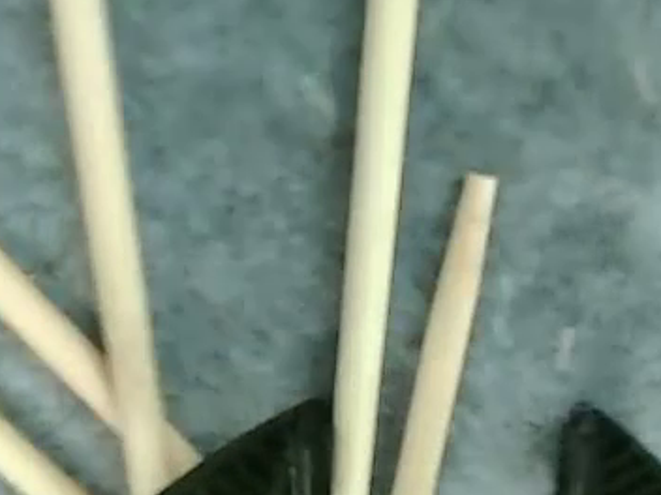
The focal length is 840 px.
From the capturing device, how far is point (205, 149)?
10.8cm

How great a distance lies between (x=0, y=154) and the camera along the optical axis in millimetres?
111

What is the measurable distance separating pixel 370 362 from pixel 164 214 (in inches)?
1.31

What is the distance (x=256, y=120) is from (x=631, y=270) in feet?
0.17

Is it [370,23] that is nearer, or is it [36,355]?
[370,23]

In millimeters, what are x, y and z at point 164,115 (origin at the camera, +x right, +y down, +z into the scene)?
(-21, -16, 107)

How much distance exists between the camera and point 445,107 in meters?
0.10

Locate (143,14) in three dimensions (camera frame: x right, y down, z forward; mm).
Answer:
(-22, -28, 104)

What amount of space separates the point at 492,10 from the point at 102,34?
0.05 metres

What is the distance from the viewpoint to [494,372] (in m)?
0.12

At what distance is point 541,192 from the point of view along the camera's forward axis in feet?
0.35

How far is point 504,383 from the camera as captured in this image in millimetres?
115

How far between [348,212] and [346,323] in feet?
0.05

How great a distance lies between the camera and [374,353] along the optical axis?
11.3 cm

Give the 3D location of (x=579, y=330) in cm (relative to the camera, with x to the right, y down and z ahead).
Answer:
(3.3, 1.1, 11.2)

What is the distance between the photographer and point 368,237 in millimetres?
107

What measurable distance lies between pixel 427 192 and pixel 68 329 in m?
0.05

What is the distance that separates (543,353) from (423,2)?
0.160 feet

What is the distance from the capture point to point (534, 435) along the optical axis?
0.12 meters
